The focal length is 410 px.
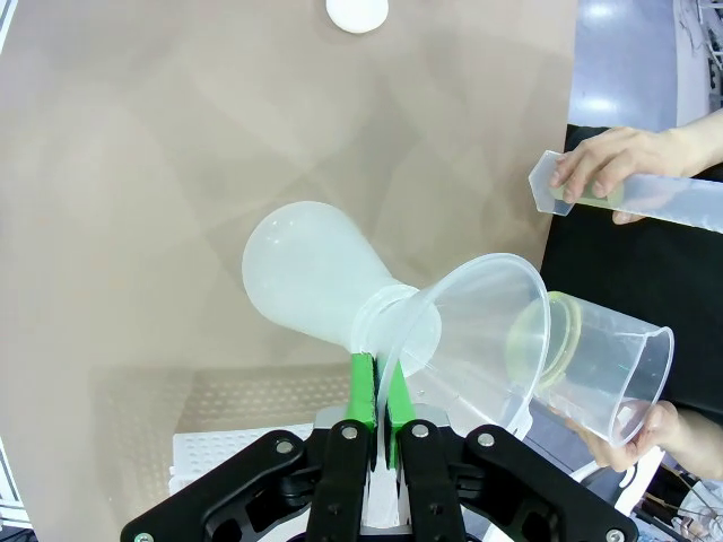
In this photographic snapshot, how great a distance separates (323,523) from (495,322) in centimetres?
12.1

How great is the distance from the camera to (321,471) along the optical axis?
0.288 feet

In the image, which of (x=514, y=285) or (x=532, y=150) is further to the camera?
(x=532, y=150)

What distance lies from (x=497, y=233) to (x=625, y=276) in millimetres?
160

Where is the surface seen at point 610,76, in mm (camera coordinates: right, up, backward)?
(1392, 1130, -1817)

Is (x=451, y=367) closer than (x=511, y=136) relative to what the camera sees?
Yes

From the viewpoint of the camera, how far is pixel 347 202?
34.6cm

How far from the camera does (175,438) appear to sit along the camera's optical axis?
30.9 cm

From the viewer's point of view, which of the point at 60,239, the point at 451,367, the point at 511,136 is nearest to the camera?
the point at 451,367

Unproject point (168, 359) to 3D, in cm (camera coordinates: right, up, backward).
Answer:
(-15.9, -6.8, -30.3)

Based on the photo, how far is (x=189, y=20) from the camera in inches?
9.71

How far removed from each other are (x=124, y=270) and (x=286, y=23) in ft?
0.760

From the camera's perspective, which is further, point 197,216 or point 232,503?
point 197,216

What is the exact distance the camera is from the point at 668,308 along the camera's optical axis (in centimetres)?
35.6

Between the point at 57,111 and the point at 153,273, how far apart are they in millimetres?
148

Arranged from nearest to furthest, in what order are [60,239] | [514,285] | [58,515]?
[514,285] → [60,239] → [58,515]

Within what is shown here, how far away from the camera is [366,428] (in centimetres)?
10.5

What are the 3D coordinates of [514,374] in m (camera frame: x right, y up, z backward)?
(0.066, -0.043, -0.169)

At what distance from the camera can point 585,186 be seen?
306 mm

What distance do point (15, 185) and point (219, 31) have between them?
7.66 inches

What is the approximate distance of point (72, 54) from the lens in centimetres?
21.2

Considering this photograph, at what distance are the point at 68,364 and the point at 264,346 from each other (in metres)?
0.171

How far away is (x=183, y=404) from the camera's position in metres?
0.316
